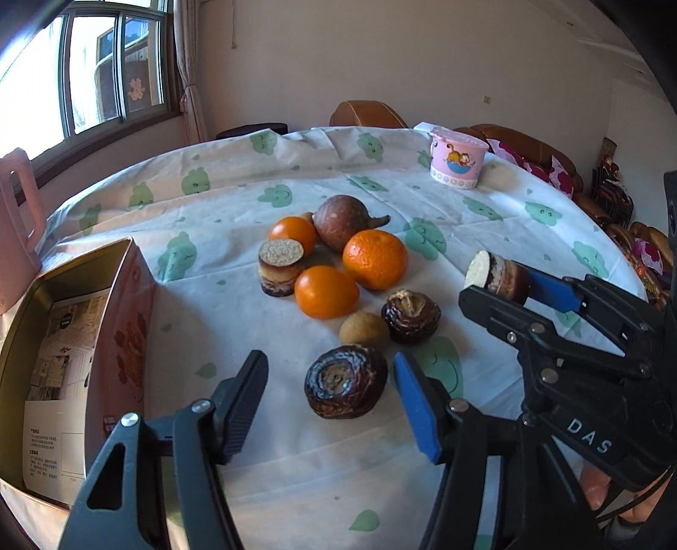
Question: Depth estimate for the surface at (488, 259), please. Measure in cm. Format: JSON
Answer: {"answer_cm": 11.8}

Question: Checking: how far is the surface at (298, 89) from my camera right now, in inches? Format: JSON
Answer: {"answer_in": 71.3}

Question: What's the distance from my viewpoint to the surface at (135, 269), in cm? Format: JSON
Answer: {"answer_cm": 15.0}

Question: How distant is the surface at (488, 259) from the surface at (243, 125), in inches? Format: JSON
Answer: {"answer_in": 101.3}

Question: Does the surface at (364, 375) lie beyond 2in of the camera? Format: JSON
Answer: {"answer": true}

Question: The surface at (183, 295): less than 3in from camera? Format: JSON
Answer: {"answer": false}

